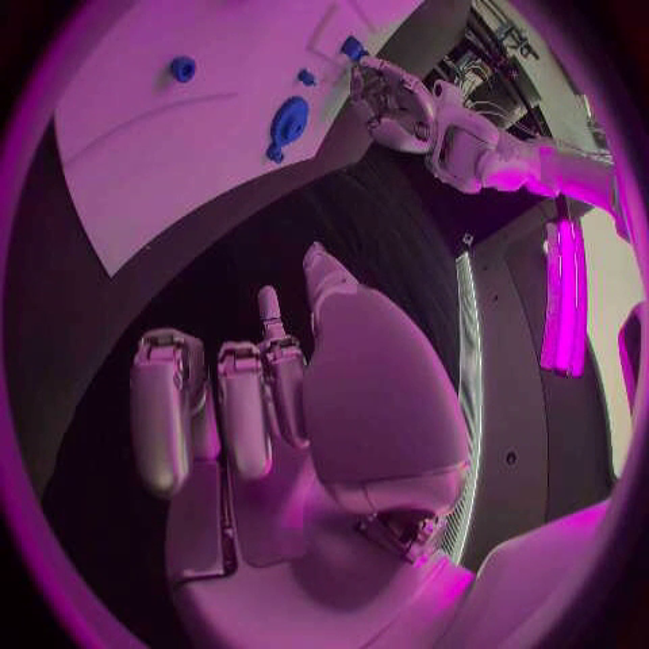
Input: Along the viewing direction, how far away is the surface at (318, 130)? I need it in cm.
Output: 25.9cm
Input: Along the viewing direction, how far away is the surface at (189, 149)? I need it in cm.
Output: 10.5cm
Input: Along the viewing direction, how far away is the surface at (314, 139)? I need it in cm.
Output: 27.6cm
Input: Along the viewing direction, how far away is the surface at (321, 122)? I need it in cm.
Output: 24.3cm
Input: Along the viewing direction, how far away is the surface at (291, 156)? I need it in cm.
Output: 26.3cm
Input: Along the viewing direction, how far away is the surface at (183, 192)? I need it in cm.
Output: 13.3cm
